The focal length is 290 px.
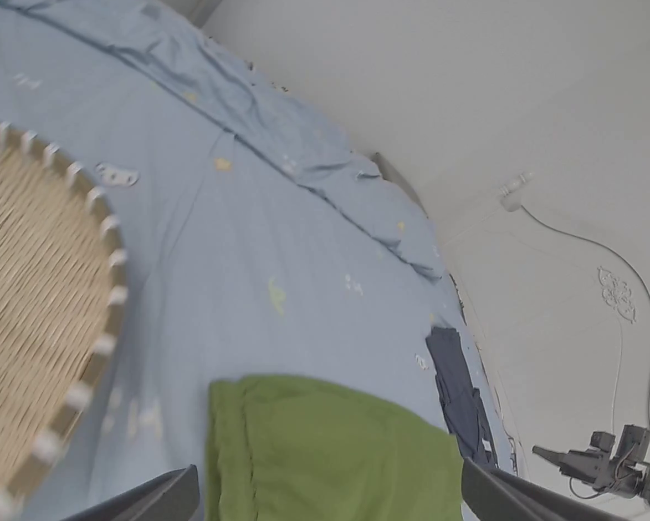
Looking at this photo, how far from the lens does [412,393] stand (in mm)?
458

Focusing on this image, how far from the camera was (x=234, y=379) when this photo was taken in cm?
24.4

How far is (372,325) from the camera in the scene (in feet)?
1.602

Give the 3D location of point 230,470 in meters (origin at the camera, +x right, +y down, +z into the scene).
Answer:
(-0.070, 0.146, 0.164)

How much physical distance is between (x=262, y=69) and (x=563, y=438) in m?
1.948

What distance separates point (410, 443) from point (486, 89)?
5.955 feet

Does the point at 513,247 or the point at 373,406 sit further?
the point at 513,247

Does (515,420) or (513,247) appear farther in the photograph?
(513,247)

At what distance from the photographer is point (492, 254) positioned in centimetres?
115.5

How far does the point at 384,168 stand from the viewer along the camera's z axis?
1509 mm

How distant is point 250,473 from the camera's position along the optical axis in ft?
0.566

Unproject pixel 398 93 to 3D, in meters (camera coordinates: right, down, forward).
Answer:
(0.375, -0.900, 1.451)

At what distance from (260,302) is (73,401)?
240 millimetres

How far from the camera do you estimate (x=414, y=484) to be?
26.2 centimetres

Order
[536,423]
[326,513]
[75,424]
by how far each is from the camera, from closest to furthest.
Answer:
1. [75,424]
2. [326,513]
3. [536,423]

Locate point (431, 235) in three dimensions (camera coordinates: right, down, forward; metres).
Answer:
(0.374, -0.097, 0.991)

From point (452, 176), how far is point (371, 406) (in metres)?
1.665

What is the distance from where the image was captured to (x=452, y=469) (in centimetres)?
35.7

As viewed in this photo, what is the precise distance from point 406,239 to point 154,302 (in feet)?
2.301

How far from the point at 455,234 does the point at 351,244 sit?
37.73 inches

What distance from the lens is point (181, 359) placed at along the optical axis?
0.721ft

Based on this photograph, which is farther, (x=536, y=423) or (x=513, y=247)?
(x=513, y=247)

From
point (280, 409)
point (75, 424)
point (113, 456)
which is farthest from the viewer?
point (280, 409)
